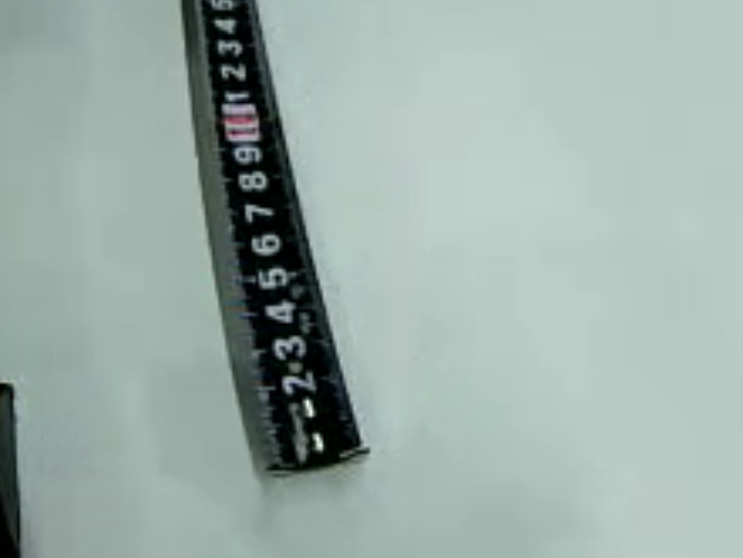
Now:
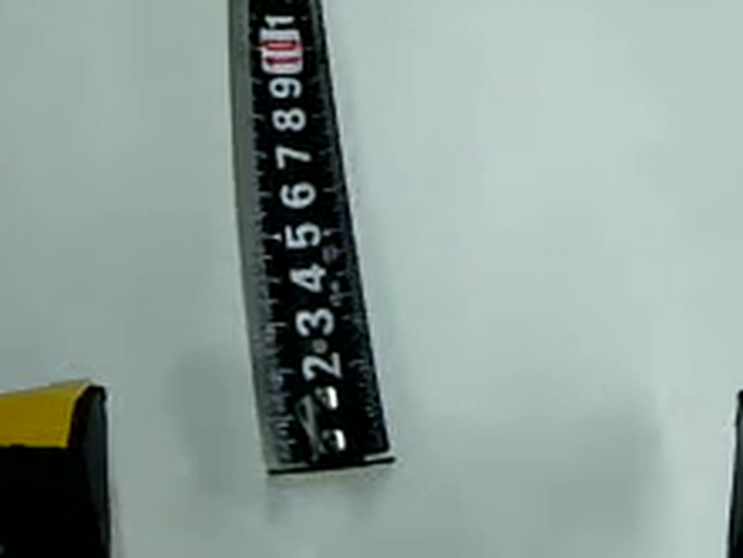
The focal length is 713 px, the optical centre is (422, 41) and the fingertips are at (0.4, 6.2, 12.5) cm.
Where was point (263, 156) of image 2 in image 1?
[234, 213]
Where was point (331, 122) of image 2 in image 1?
[289, 183]
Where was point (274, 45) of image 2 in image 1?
[234, 118]
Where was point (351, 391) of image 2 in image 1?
[325, 401]
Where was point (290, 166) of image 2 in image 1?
[258, 220]
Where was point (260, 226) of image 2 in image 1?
[236, 271]
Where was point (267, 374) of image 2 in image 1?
[251, 392]
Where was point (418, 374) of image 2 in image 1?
[382, 385]
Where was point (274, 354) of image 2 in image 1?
[257, 376]
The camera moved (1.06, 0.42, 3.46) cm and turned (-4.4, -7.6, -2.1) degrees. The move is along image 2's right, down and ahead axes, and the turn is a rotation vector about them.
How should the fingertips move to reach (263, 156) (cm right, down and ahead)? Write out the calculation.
Same point in image 1: (234, 213)
Lens distortion: small
Corrected for the turn = (234, 213) rotated by (4.4, 7.6, 2.1) degrees = (329, 147)
Disparity in x = 329 - 263 = 66 px
Pixels from centre = 329 - 422 = -93 px
Depth = (focal length * move right - pixels from centre * move ahead) / disparity = (713 * 1.06 - (-93) * 3.46) / 66 = (755.78 - (-321.78)) / 66 = 1077.56 / 66 = 16.3 cm
Right of the camera = (x - centre x) * depth / focal length = (263 - 422) * 16.3 / 713 = -3.6 cm
Down from the camera = (y - centre y) * depth / focal length = (156 - 41) * 16.3 / 713 = 2.6 cm
From the fingertips = (right, down, depth) - fingertips = (-3.6, 2.6, 16.3) - (0.4, 6.2, 12.5) = (-4.0, -3.6, 3.8) cm
Is that point where the fingertips would close? no
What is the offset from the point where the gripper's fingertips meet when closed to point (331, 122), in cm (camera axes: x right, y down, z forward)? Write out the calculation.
Same point in image 1: (289, 183)
Lens distortion: small
Corrected for the turn = (289, 183) rotated by (4.4, 7.6, 2.1) degrees = (382, 122)
Disparity in x = 382 - 331 = 51 px
Pixels from centre = 382 - 422 = -40 px
Depth = (focal length * move right - pixels from centre * move ahead) / disparity = (713 * 1.06 - (-40) * 3.46) / 51 = (755.78 - (-138.4)) / 51 = 894.18 / 51 = 17.5 cm
Right of the camera = (x - centre x) * depth / focal length = (331 - 422) * 17.5 / 713 = -2.2 cm
Down from the camera = (y - centre y) * depth / focal length = (122 - 41) * 17.5 / 713 = 2.0 cm
From the fingertips = (right, down, depth) - fingertips = (-2.2, 2.0, 17.5) - (0.4, 6.2, 12.5) = (-2.6, -4.2, 5.0) cm
Is that point where the fingertips would close? no
